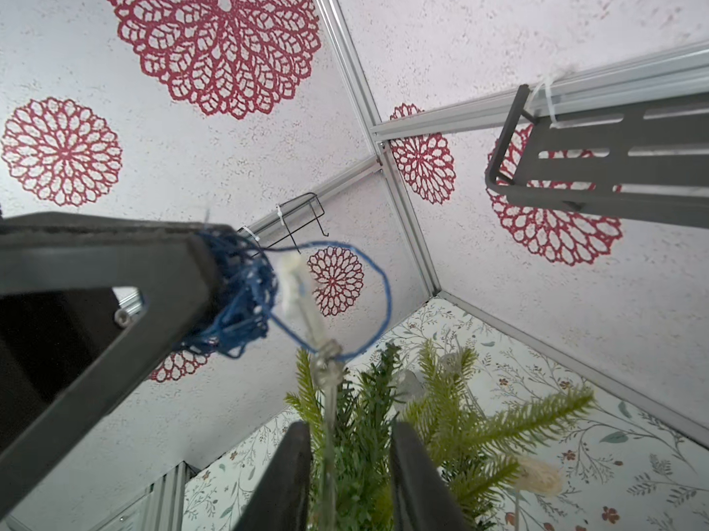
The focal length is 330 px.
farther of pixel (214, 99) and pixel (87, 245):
pixel (214, 99)
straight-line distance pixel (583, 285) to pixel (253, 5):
74.5 cm
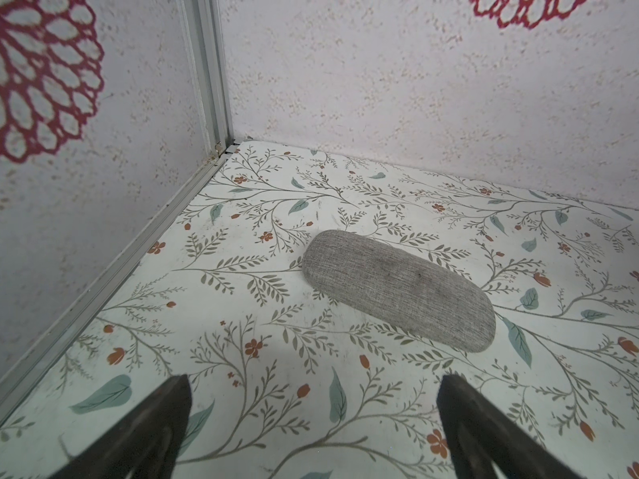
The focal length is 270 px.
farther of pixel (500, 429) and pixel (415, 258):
pixel (415, 258)
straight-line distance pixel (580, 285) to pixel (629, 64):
26.3 cm
